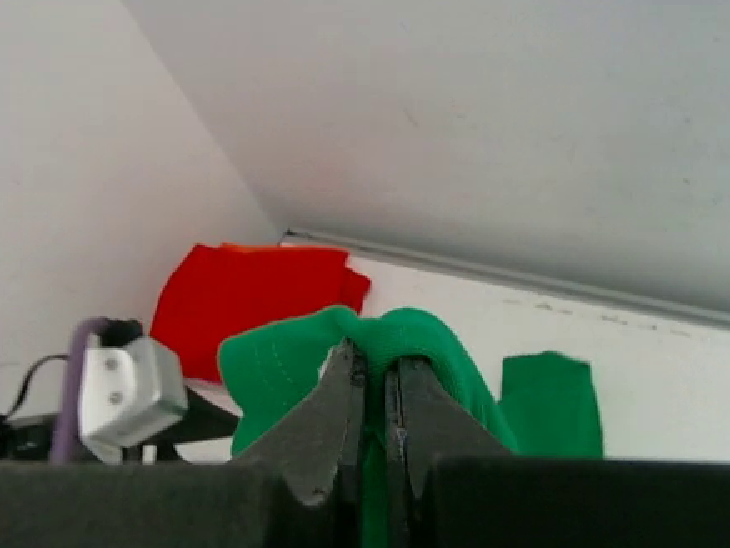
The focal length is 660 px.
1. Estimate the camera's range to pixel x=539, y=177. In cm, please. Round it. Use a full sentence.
From where the picture was taken, pixel x=539, y=177 is about 69 cm away.
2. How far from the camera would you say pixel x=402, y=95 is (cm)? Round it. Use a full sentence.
The range from the camera to pixel x=402, y=95 is 70 cm.
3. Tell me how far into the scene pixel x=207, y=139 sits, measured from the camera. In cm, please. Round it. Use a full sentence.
Pixel x=207, y=139 has a depth from the camera of 97 cm.
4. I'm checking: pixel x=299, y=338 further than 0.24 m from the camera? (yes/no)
no
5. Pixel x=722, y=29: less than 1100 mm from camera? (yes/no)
yes
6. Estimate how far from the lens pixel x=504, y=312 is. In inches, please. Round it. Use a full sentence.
Measured from the camera, pixel x=504, y=312 is 30 in away.
